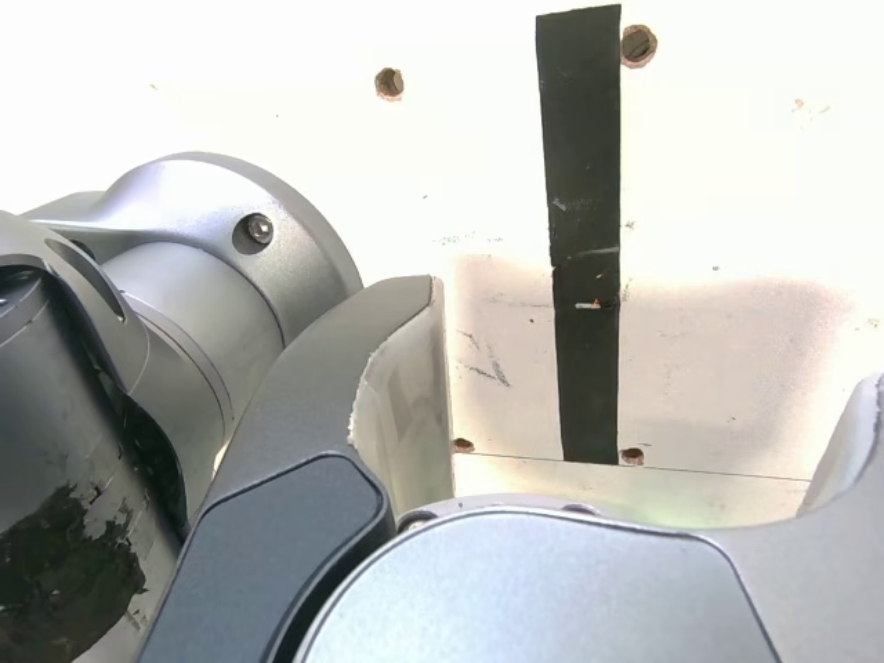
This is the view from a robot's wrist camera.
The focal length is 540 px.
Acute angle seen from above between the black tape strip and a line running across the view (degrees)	81
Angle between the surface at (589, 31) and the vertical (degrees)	89
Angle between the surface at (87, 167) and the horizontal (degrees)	0
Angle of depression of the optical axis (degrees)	54
